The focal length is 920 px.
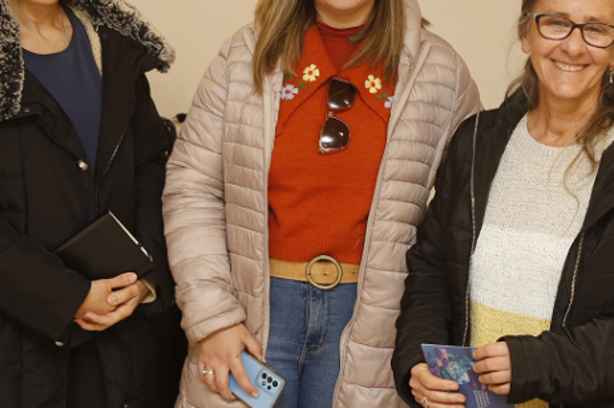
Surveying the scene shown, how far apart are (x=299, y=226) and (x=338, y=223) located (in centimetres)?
7

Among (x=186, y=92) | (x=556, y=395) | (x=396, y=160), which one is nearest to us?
(x=556, y=395)

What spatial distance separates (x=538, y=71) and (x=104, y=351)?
1043mm

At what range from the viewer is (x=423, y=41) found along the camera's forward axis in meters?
1.77

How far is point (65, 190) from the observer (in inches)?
72.0

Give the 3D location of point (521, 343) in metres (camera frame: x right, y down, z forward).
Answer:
(0.33, 0.21, 1.38)

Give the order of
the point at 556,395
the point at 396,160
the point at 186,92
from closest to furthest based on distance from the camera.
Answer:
the point at 556,395 → the point at 396,160 → the point at 186,92

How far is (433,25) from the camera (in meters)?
3.62

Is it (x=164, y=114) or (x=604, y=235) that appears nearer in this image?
(x=604, y=235)

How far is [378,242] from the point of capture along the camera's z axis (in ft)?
5.48

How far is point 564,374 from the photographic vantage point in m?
1.35

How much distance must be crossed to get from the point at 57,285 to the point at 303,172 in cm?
50

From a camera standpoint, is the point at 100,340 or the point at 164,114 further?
the point at 164,114

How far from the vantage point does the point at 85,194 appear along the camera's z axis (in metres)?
1.85

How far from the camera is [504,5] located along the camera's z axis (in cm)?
361

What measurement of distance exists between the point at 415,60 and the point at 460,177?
276 mm

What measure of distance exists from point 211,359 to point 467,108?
695 mm

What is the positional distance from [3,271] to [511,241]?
3.05ft

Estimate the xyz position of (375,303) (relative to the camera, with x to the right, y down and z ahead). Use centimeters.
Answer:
(13, 18, 167)

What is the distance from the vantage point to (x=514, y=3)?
3598 mm

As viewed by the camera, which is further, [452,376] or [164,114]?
[164,114]

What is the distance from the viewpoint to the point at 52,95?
1827mm

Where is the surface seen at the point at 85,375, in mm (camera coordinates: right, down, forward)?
(-452, 352, 1962)
